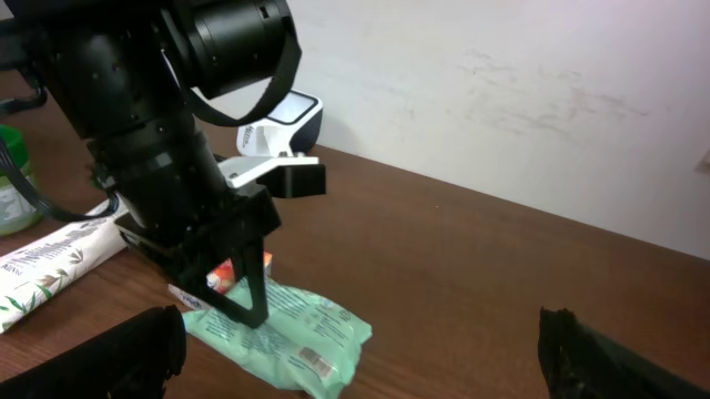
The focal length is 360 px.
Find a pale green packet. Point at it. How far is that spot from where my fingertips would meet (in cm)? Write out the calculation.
Where the fingertips would meet: pixel (351, 330), depth ≈ 9.5 cm
Pale green packet: pixel (300, 353), depth ≈ 24.3 cm
Forward = object depth − fingertip depth = 24.3 − 9.5 = 14.8 cm
Right of the fingertips ≈ -3.5 cm
Down from the fingertips ≈ 7.0 cm
Total distance = √(forward² + right² + down²) = √(14.8² + (-3.5)² + 7.0²) = 16.7 cm
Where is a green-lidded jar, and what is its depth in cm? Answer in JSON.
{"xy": [20, 215], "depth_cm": 32.4}
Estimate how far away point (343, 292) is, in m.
0.343
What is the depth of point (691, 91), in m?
0.461
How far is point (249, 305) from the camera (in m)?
0.256
